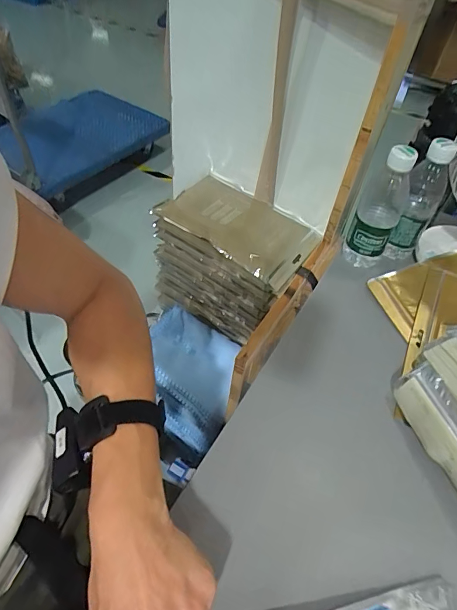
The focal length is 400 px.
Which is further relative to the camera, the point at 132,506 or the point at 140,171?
the point at 140,171

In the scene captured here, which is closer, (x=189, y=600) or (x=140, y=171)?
(x=189, y=600)

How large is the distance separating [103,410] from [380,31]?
1.600ft

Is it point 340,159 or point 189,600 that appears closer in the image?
point 189,600

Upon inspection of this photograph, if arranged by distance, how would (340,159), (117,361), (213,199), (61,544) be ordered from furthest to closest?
1. (213,199)
2. (340,159)
3. (61,544)
4. (117,361)

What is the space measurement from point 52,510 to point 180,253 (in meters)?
0.40

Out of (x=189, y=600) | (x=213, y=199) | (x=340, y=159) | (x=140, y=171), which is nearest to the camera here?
(x=189, y=600)

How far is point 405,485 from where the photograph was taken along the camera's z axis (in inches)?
16.13

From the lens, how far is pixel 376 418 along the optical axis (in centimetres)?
45.7

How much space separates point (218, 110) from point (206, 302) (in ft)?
1.06

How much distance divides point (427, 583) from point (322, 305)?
1.088 ft

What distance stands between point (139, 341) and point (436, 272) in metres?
0.43

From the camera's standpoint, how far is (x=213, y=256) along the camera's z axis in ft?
2.02

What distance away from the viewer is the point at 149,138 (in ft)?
6.19

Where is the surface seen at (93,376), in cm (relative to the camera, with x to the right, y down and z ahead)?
(-11.7, 6.2, 34.6)

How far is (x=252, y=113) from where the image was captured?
2.047 ft

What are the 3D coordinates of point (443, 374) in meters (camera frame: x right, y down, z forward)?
(0.224, 0.072, 0.414)

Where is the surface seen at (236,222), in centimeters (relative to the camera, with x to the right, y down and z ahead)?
(1.3, -12.9, 62.2)

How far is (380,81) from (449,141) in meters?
0.12

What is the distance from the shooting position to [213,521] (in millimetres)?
370

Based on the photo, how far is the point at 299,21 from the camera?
1.584 ft

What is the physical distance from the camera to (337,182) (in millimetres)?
621

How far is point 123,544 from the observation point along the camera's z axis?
11.28 inches
